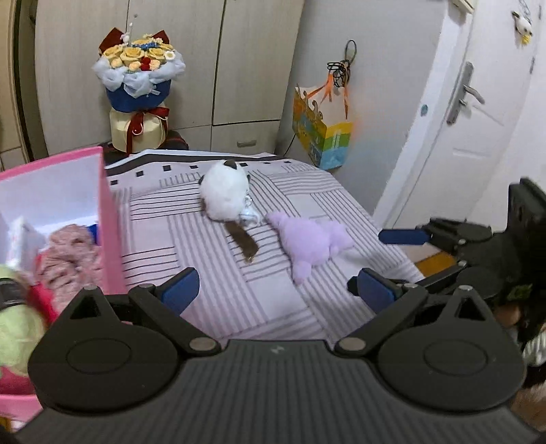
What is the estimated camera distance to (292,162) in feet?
1.871

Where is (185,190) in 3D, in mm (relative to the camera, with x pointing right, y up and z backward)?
(-148, 33, -400)

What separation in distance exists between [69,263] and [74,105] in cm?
78.9

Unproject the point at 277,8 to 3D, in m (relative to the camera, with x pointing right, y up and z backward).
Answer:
(0.005, 0.812, -0.784)

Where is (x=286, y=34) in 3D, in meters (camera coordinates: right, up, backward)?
(0.046, 0.741, -0.889)

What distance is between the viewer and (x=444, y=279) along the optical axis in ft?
0.524

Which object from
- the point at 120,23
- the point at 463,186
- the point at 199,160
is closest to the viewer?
the point at 199,160

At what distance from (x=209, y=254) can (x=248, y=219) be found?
2.78 inches

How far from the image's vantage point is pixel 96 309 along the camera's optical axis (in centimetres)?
7.2

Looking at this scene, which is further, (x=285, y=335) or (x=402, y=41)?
(x=402, y=41)

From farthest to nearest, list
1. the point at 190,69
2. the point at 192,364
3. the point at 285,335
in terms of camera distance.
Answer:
the point at 190,69
the point at 285,335
the point at 192,364

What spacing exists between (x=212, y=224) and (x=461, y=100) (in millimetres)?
790

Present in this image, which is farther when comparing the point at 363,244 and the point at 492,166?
the point at 492,166

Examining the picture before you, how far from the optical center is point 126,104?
55.8 cm

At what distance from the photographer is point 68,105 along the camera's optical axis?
610mm

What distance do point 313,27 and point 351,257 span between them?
0.983m

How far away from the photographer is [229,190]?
0.329 metres

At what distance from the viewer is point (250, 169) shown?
508mm

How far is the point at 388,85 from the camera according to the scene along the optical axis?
0.631 m

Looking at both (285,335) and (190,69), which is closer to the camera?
(285,335)

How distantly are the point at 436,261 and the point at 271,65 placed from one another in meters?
1.408

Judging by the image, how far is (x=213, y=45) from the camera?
30.80 inches

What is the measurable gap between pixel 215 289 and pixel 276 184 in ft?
0.793
